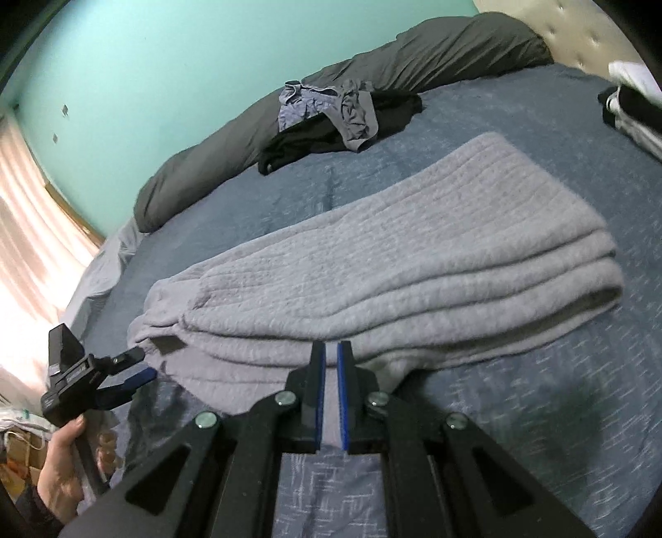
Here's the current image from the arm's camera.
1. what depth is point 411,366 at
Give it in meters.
Roughly 0.136m.
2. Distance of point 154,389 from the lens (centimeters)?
Roughly 25.1cm.
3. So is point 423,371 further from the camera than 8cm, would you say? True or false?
True.
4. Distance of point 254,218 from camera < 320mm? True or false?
False.
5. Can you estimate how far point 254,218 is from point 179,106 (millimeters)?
Roughly 953mm.
